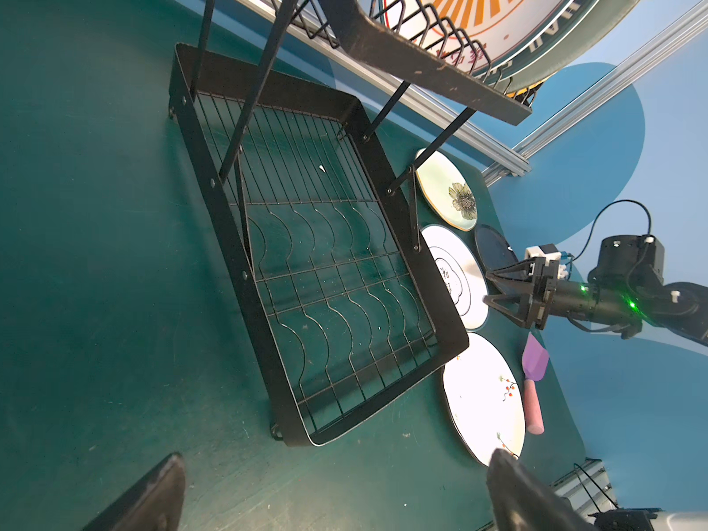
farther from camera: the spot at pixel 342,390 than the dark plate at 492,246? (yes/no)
No.
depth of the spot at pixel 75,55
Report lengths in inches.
12.3 inches.
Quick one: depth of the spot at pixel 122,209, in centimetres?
27.7 centimetres.
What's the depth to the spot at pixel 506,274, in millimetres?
522 millimetres.
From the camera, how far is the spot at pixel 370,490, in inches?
12.2 inches.
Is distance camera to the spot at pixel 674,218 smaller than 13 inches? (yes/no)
No.
